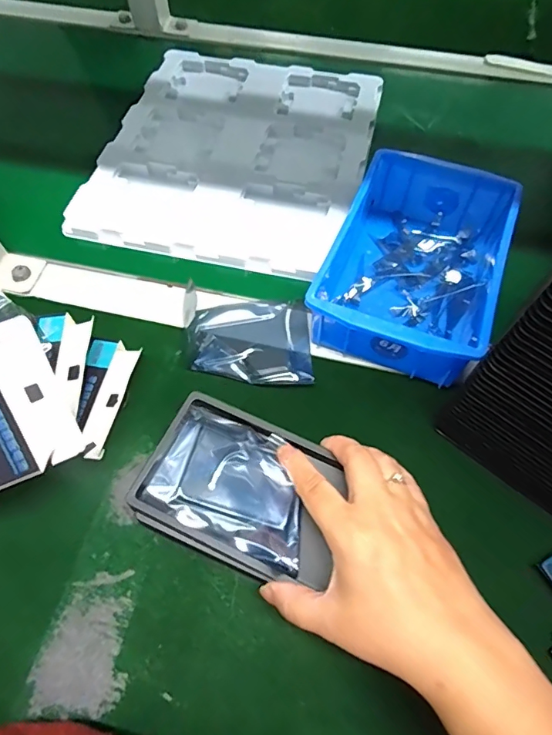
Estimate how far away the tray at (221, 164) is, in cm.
51.1
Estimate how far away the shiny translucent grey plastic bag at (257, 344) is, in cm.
39.6
